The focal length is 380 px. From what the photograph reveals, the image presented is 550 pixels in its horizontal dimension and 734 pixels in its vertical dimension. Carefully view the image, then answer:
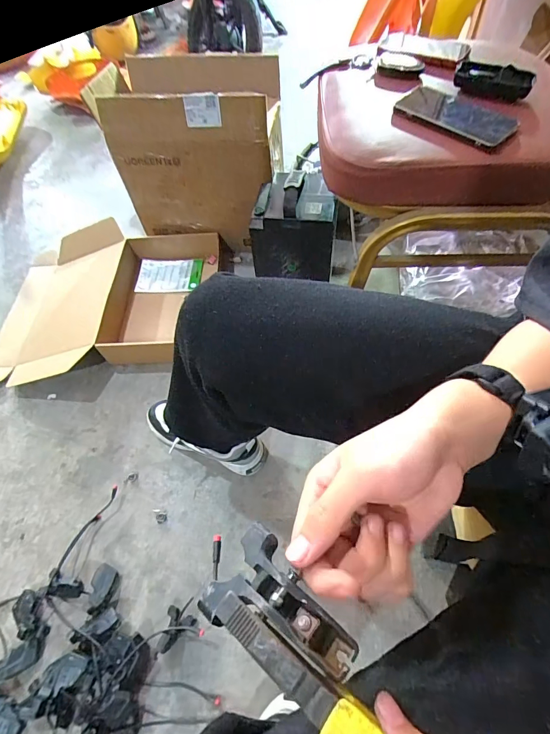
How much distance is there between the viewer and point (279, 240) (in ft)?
2.766

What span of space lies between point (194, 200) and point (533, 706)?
3.433 ft

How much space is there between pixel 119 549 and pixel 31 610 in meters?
0.164

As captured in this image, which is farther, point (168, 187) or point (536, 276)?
point (168, 187)

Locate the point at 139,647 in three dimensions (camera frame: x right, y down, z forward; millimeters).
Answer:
(-221, 458, 618)

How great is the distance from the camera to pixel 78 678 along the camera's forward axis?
59.2 centimetres

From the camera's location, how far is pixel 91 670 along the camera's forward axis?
601 mm

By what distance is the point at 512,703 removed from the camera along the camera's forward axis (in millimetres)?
239

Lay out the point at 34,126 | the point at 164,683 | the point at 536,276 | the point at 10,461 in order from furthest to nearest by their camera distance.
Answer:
the point at 34,126
the point at 10,461
the point at 164,683
the point at 536,276

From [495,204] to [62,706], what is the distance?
101.5cm

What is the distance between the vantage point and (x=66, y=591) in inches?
26.22

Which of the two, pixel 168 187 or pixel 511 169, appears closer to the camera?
pixel 511 169

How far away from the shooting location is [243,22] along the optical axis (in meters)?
1.233

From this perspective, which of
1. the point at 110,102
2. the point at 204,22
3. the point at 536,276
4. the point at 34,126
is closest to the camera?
the point at 536,276

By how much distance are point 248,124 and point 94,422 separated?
72.9 cm

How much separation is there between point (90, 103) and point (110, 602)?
3.214 feet

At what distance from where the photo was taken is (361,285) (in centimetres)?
67.7

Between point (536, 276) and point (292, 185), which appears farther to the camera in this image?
point (292, 185)

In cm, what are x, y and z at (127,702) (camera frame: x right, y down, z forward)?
(-21.9, 50.0, 56.5)

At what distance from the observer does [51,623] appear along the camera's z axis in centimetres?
66.9

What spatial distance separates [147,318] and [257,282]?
0.779 meters

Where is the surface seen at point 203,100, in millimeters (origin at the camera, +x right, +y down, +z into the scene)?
(-141, -522, 741)

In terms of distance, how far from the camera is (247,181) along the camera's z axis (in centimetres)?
92.2
